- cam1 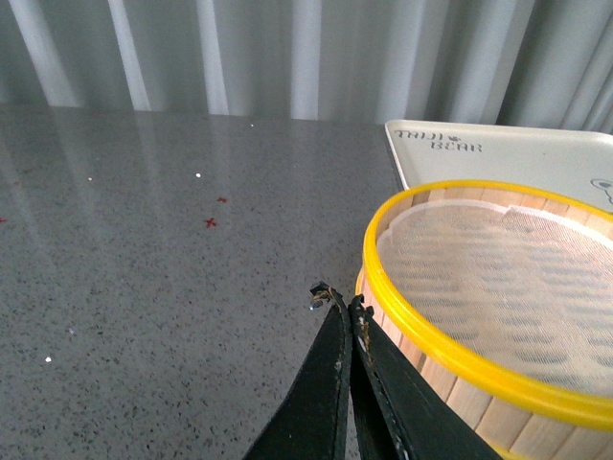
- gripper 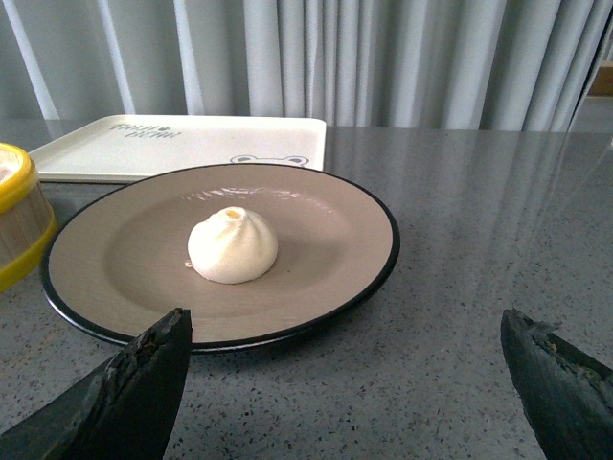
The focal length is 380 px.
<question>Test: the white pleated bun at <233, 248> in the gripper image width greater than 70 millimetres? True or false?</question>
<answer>False</answer>
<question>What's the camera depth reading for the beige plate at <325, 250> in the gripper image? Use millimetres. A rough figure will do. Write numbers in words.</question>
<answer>Two hundred sixty-eight millimetres</answer>
